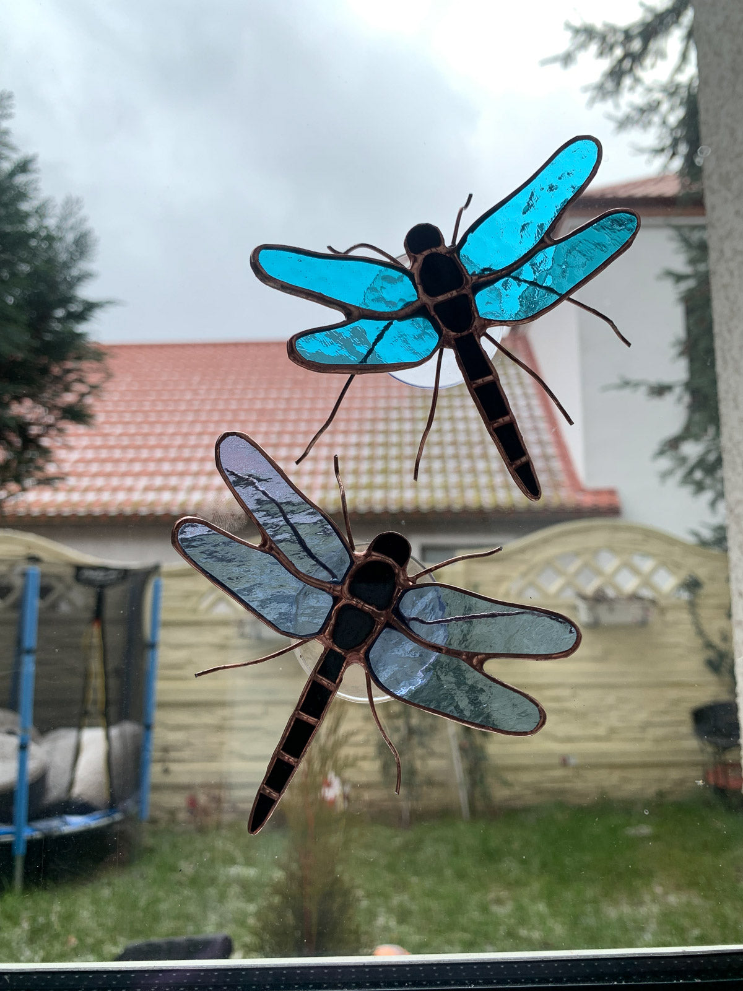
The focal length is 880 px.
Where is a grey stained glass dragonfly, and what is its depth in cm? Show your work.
Position in the image: (363, 614)
Opposite edges: (187, 516), (541, 721)
Apparent span = sqrt((541 - 187)^2 + (721 - 516)^2) = 409 px
Physical span ≈ 16.0 cm
Depth = focal length * physical span / apparent span = 880 * 16.0 / 409 = 34.4 cm
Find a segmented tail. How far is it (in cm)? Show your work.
Position in the image: (297, 736)
Opposite edges: (252, 832), (337, 650)
Apparent span = sqrt((337 - 252)^2 + (832 - 650)^2) = 201 px
Physical span ≈ 7.9 cm
Depth = focal length * physical span / apparent span = 880 * 7.9 / 201 = 34.6 cm
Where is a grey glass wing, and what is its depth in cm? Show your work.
Position in the image: (485, 624)
Opposite edges: (397, 607), (579, 641)
Apparent span = sqrt((579 - 397)^2 + (641 - 607)^2) = 185 px
Physical span ≈ 7.2 cm
Depth = focal length * physical span / apparent span = 880 * 7.2 / 185 = 34.2 cm
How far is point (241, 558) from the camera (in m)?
0.340
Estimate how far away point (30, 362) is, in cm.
44.2
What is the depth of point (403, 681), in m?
0.346
